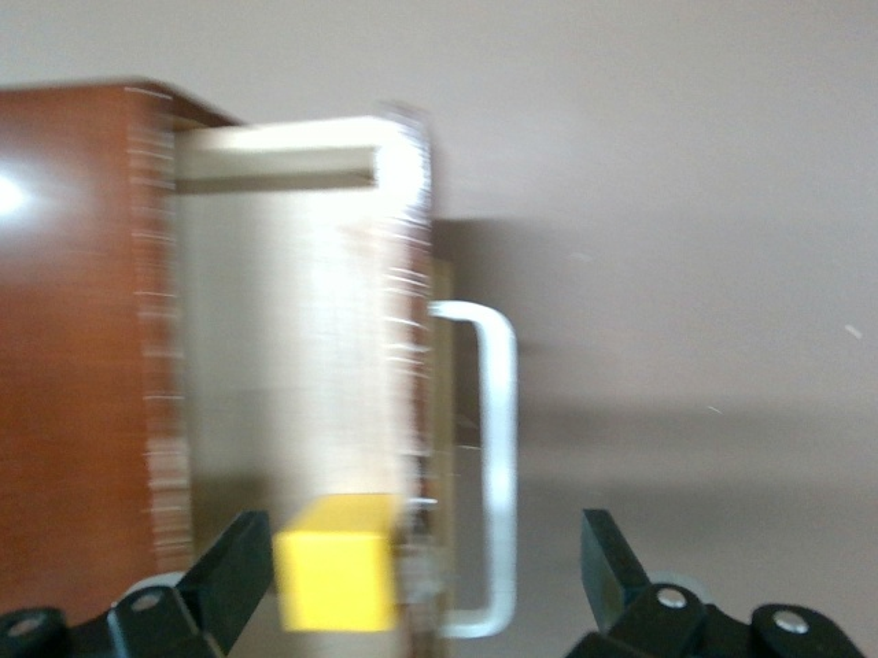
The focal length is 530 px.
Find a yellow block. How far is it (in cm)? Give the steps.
Position in the image: (334, 554)
Opposite edges: (334, 629), (337, 495)
Size in pixels = sqrt((337 - 334)^2 + (629 - 495)^2) = 134 px
Actual size ≈ 6.0 cm
Distance = focal length * actual size / size in pixels = 530 * 6.0 / 134 = 23.7 cm
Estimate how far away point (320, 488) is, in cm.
27.8
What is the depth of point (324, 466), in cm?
27.9
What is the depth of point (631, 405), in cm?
38.0
